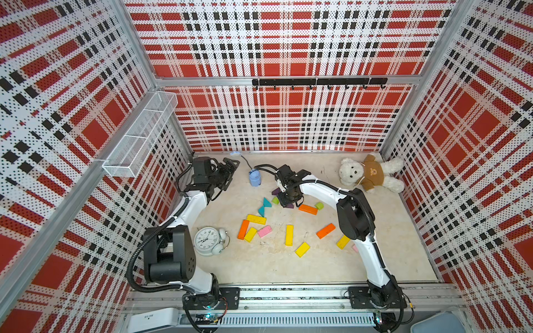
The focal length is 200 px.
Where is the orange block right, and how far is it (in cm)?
(322, 232), 90.8 cm
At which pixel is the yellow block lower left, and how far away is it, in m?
(252, 232), 0.909 m
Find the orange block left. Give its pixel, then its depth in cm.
(244, 225), 93.5 cm
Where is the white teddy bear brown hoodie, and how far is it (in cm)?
(352, 173), 103.0 cm
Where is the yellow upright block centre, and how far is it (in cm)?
(289, 241), 88.1 cm
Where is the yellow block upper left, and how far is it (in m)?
(260, 220), 0.942 m
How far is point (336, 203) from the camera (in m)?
0.574
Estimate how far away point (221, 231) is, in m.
0.867
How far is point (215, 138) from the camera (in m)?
1.210
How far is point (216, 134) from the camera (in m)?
1.182
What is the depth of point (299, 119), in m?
1.118
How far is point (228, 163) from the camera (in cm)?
80.2
